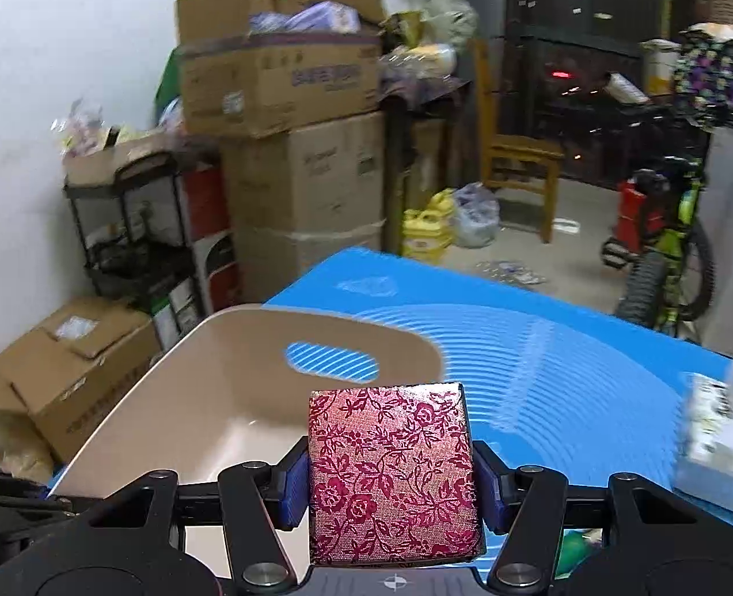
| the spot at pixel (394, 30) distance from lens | 1.62 meters |
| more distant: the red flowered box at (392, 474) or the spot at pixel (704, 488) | The spot at pixel (704, 488) |
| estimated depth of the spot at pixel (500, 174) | 2.07 meters |
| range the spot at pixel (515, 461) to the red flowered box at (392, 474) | 0.29 meters |
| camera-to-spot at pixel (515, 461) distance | 0.35 meters |
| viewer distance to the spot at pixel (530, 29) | 2.43 meters |
